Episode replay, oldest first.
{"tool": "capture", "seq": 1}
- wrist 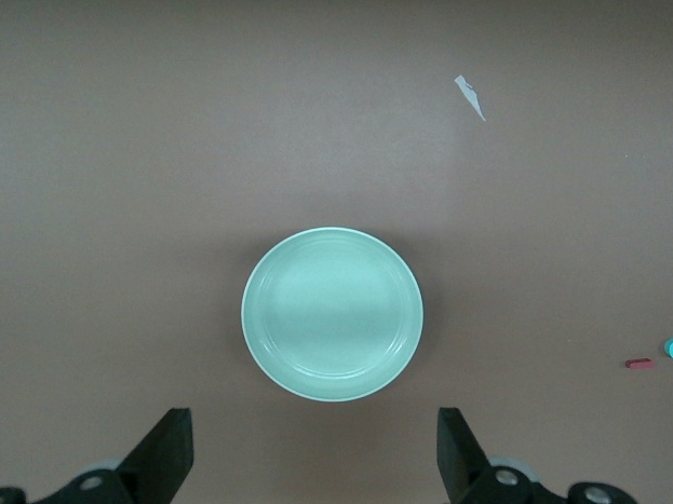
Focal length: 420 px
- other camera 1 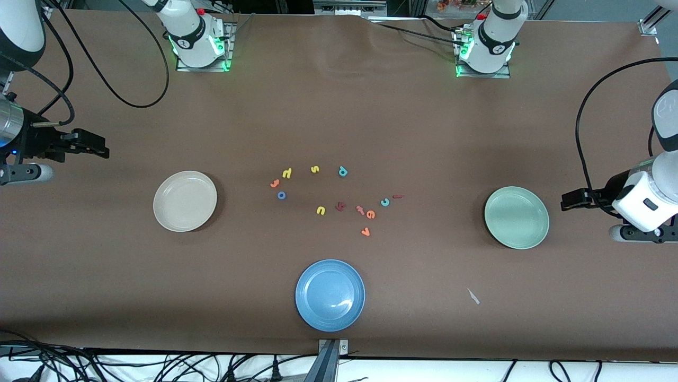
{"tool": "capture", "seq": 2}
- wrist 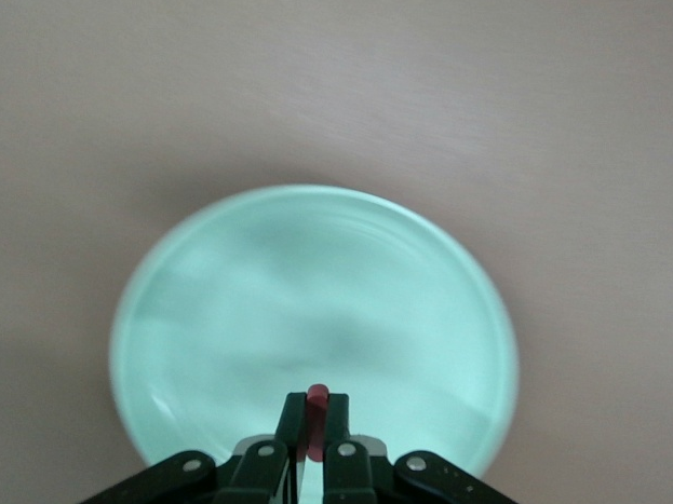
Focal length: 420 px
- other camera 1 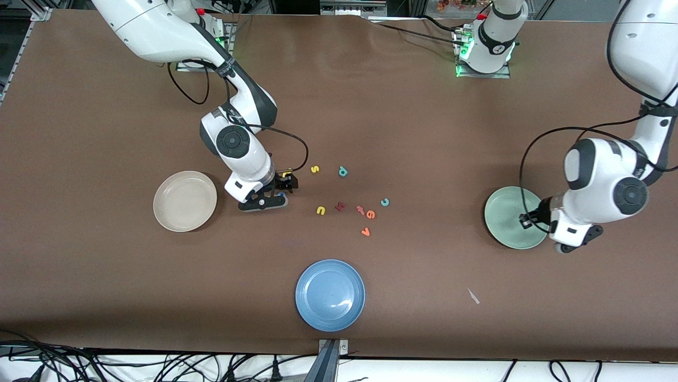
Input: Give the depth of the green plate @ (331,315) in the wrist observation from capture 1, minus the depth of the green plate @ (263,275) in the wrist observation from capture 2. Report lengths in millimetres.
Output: 260 mm
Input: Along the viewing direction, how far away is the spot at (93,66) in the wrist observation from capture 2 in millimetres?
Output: approx. 203 mm
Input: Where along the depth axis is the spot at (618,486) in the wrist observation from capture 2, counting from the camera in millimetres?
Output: approx. 248 mm
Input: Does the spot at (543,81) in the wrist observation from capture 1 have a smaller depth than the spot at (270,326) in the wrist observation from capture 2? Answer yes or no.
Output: no
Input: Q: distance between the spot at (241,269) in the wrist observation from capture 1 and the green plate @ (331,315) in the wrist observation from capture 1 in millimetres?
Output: approx. 115 mm
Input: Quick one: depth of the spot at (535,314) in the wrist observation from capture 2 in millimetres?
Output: approx. 226 mm
